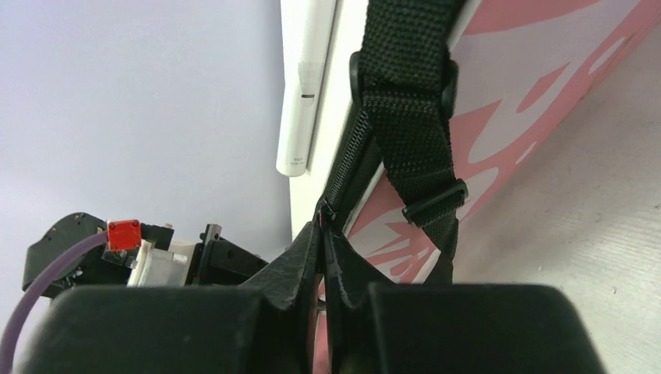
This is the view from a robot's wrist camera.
Relative to the camera, the black strap at (409, 101) sits at a depth of 9.1 cm.
The distance from the camera to pixel (153, 60) exceeds that to pixel (524, 215) by 40.1 cm.
From the viewpoint of this photo, pixel (603, 100) is 23.6 cm away.
The distance of pixel (603, 100) from the black strap at (409, 101) is about 22.8 cm.
Of pixel (144, 254) and pixel (197, 104), the shallower in depth is pixel (144, 254).
